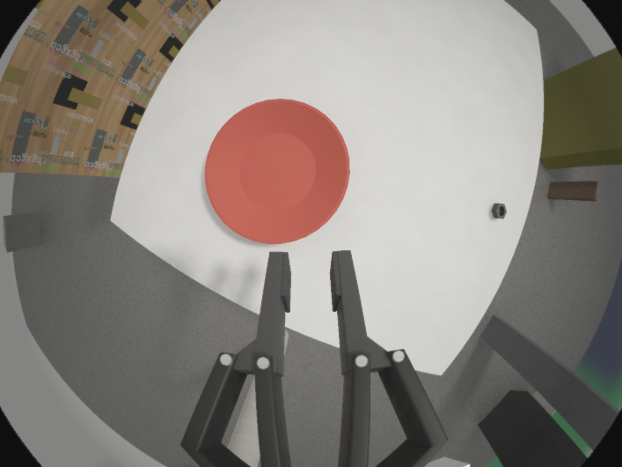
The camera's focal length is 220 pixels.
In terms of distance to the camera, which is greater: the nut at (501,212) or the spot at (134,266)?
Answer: The spot at (134,266)
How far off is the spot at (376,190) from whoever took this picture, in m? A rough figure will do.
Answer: 0.22 m
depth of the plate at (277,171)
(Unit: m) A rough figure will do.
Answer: 0.22 m
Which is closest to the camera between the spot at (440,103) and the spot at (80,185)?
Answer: The spot at (440,103)
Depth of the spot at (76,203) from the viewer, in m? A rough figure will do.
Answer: 0.97 m
